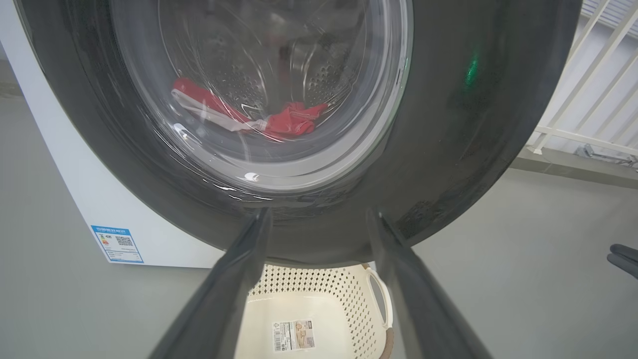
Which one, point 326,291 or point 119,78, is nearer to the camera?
point 119,78

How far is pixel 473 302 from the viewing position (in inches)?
22.47

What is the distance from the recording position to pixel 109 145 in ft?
0.93

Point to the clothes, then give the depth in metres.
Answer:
(292, 122), 0.374 metres

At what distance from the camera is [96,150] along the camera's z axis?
0.28 meters

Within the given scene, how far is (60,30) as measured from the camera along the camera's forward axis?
21.4 centimetres

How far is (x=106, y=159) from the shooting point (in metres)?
0.29

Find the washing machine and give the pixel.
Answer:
[65, 164]

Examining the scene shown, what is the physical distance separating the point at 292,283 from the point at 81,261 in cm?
44.2

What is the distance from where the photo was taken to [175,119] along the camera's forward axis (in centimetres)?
32.5

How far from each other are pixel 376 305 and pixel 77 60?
50.9cm

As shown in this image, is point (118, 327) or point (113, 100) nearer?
point (113, 100)

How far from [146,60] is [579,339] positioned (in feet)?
3.34

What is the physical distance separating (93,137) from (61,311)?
0.37m

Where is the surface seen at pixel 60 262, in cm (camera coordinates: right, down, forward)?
(-53.1, 18.1, 46.8)

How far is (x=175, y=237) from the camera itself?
440 millimetres

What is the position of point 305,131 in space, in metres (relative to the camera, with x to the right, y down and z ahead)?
(-0.021, -0.065, 0.373)

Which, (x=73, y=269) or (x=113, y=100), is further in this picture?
(x=73, y=269)

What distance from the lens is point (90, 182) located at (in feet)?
1.16
